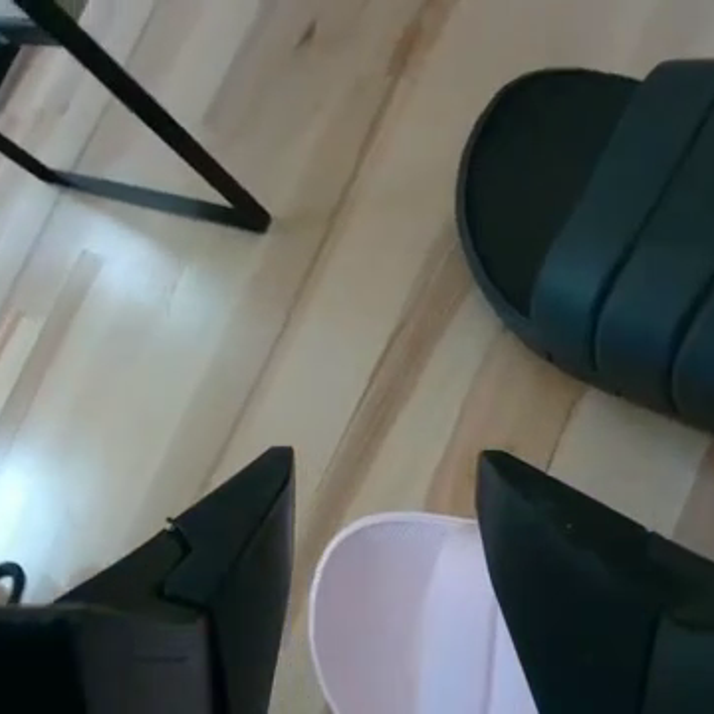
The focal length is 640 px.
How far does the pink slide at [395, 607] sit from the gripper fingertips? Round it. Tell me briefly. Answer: Straight-line range from the fingertips to the pink slide at [395, 607]: 6 in.
